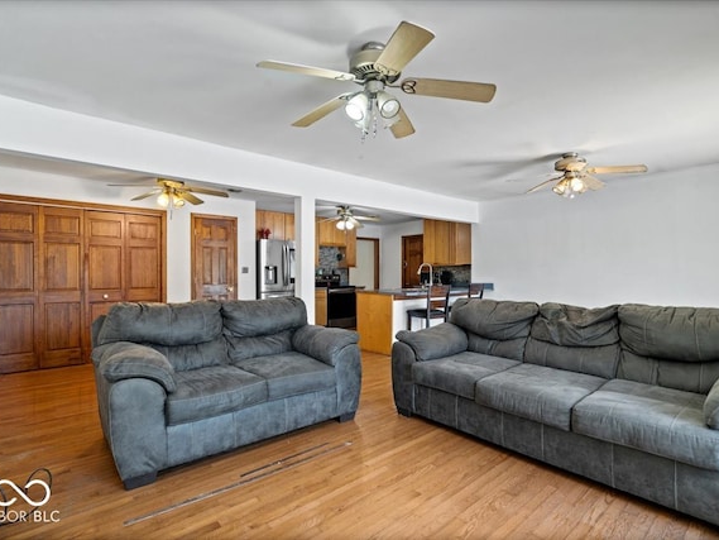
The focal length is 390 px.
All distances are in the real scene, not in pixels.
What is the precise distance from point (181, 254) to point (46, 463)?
359 cm

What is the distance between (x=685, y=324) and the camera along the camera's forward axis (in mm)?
2472

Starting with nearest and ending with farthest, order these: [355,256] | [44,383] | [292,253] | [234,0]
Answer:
[234,0] → [44,383] → [292,253] → [355,256]

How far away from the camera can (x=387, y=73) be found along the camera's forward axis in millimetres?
2000

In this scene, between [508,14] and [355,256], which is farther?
[355,256]

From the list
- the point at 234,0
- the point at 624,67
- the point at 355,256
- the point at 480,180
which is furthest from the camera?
the point at 355,256

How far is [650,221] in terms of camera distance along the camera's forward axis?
4.93 metres

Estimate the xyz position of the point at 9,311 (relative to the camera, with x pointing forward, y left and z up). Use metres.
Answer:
(4.53, 3.99, -0.48)

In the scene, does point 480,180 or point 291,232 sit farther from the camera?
point 291,232

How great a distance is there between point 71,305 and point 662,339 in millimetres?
6034

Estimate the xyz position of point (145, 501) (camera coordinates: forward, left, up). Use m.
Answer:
(2.07, 1.12, -1.22)

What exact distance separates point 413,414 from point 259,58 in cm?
274

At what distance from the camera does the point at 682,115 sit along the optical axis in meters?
3.01

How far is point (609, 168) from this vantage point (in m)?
3.80

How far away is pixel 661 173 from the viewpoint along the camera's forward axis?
15.7ft

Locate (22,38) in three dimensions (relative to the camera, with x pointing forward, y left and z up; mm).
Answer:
(2030, 1727, 1185)

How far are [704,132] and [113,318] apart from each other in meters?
5.00

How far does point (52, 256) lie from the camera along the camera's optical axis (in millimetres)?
4776

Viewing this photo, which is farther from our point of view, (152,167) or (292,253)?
(292,253)

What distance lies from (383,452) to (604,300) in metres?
4.38

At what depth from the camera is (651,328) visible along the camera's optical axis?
2.59m

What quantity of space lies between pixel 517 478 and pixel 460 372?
752 millimetres

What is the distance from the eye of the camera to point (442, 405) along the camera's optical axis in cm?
291
